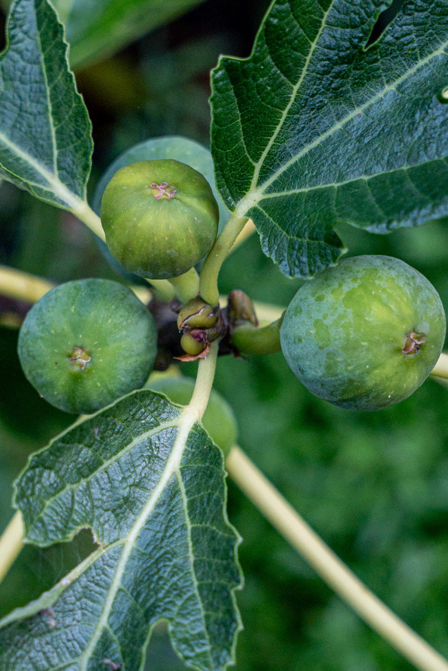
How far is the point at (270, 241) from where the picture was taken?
23cm
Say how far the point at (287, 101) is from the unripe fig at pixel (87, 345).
8cm
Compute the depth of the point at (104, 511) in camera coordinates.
24cm
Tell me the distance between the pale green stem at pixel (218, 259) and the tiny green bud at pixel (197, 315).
2cm
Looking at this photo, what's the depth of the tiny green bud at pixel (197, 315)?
24cm
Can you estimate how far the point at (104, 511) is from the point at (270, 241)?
9cm
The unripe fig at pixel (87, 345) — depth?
23cm
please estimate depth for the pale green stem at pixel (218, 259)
23cm
